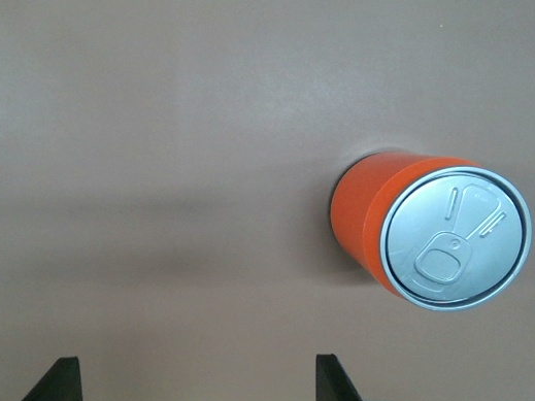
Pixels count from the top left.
Which direction along each gripper axis, and how far, to get the fingertips on the orange can at (430, 236) (centimeters)?
24.5 centimeters to the right / 0.3 centimeters up / 28.5 centimeters forward

